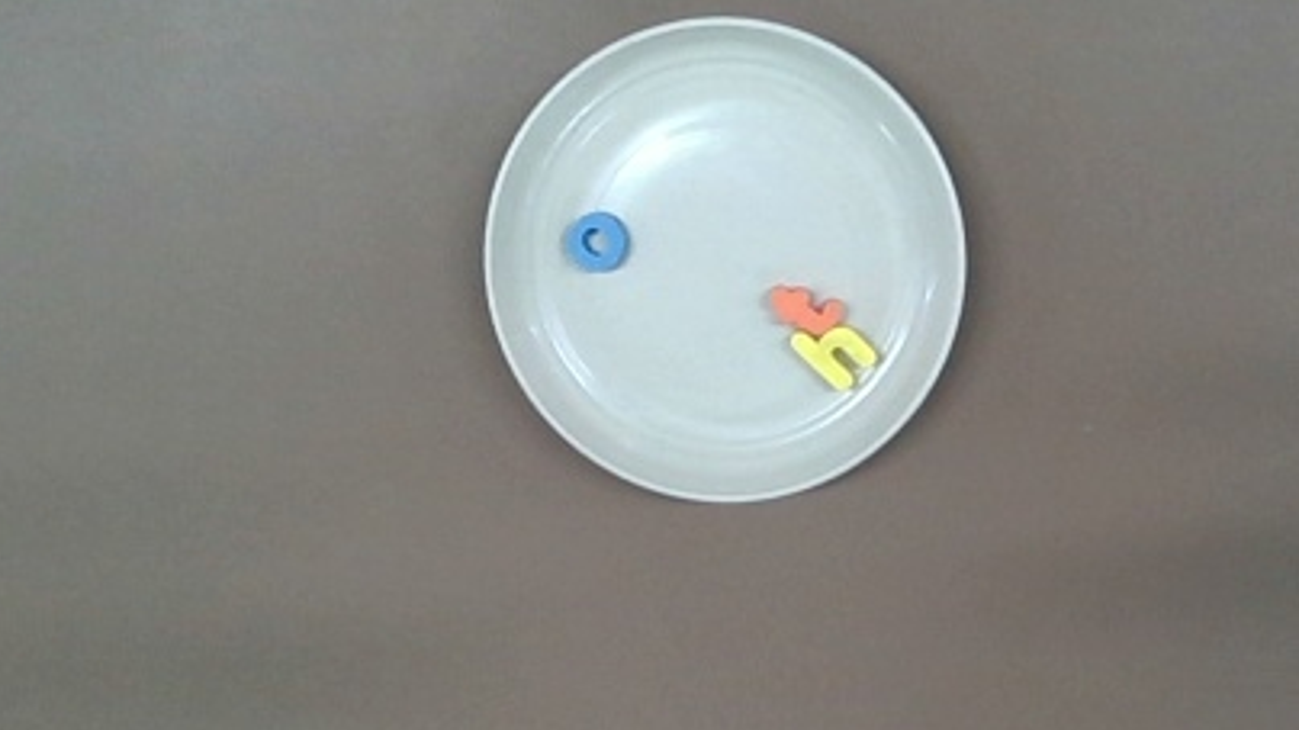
- The beige plate at pixel (708,410) is how far from the camera, in centimetres?
- 54.7 cm
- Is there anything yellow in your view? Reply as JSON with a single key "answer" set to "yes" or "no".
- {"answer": "yes"}
- the beige plate at pixel (708,410), width
In centimetres, please.
- 19.9 cm
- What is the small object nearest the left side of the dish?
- A blue ring-shaped piece
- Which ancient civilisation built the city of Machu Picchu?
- Machu Picchu was built by the Inca.
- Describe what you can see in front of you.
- A round, pale dish with a raised rim sits on a plain brownish-grey surface. Inside it are a few small, colourful pieces: a blue one on the left, and an orange one touching a yellow one towards the lower right. The rest of the surface looks empty.
